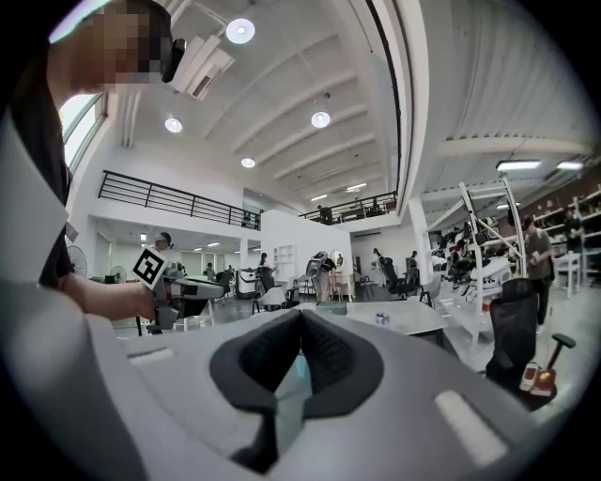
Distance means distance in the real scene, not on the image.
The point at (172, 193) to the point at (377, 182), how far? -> 11.11 metres
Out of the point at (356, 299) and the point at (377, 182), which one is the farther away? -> the point at (377, 182)
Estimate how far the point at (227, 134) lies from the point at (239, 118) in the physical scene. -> 1.03 metres
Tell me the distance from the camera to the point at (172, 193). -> 3.90 metres
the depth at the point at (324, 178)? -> 8.57 metres
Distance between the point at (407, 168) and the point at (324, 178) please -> 6.94 metres
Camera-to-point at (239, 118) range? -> 4.29 metres
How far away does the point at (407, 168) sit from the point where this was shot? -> 2.13 metres
